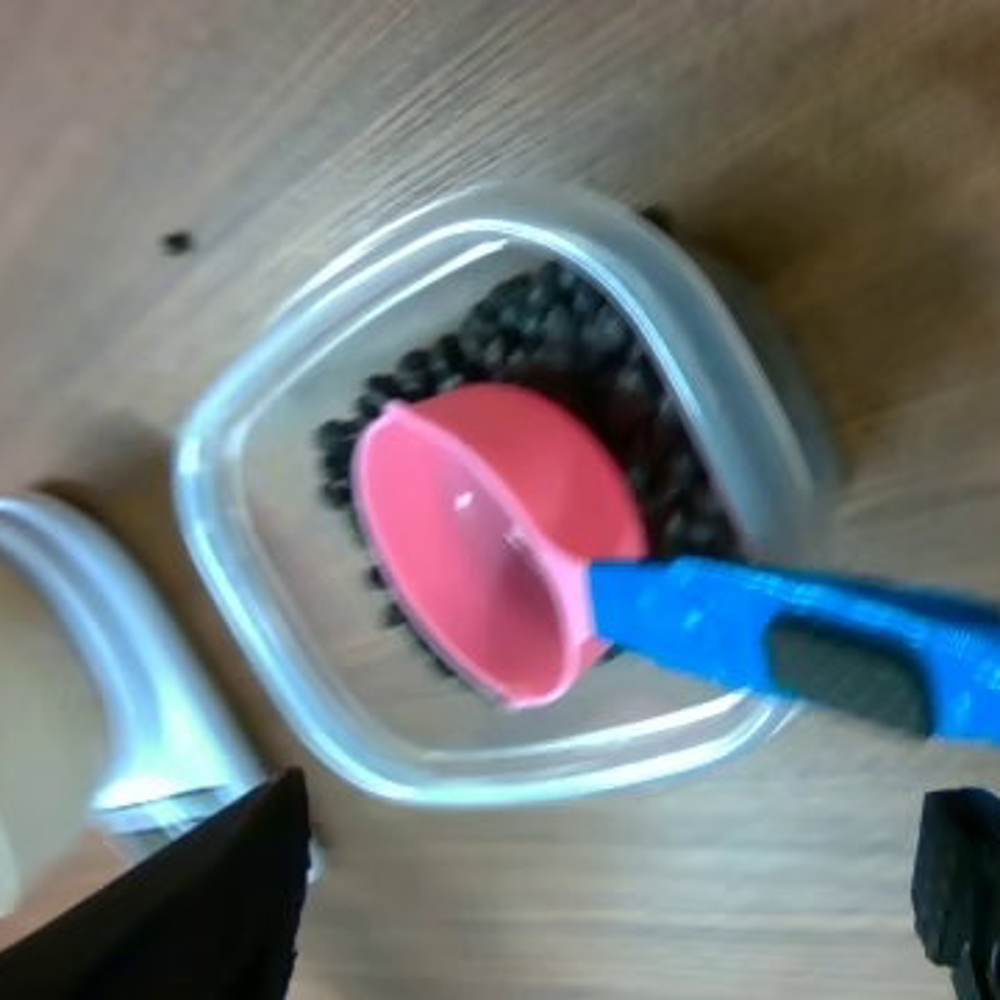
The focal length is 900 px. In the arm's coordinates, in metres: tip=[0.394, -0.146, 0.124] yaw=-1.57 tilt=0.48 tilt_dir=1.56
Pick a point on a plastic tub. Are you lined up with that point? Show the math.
Plastic tub: pixel (434, 748)
Where the gripper would land: (785, 607)
Error right in the image ≈ -0.097 m
Error up in the image ≈ -0.083 m
Image right, in the arm's axes = (cos(yaw), sin(yaw)) = (cos(-1.57), sin(-1.57)) = (0.001, -1.000)
Image up, in the arm's axes = (-sin(yaw), cos(yaw)) = (1.000, 0.001)
Move = error right × image right + error up × image up = -0.097 × (0.001, -1.000) + (-0.083) × (1.000, 0.001) = (-0.083, 0.097) m
Target = tip + move = (0.394, -0.146) + (-0.083, 0.097) = (0.311, -0.049) m
Length of the move = √((-0.083)² + 0.097²) = 0.128 m
Lined up (within 0.02 m)? 0.128 ≥ 0.02, so no
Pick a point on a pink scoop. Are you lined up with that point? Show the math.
Pink scoop: pixel (490, 462)
Where the gripper would land: (785, 607)
Error right in the image ≈ -0.070 m
Error up in the image ≈ 0.003 m
Image right, in the arm's axes = (cos(yaw), sin(yaw)) = (cos(-1.57), sin(-1.57)) = (0.001, -1.000)
Image up, in the arm's axes = (-sin(yaw), cos(yaw)) = (1.000, 0.001)
Move = error right × image right + error up × image up = -0.070 × (0.001, -1.000) + 0.003 × (1.000, 0.001) = (0.003, 0.070) m
Target = tip + move = (0.394, -0.146) + (0.003, 0.070) = (0.397, -0.076) m
Length of the move = √(0.003² + 0.070²) = 0.070 m
Lined up (within 0.02 m)? 0.070 ≥ 0.02, so no
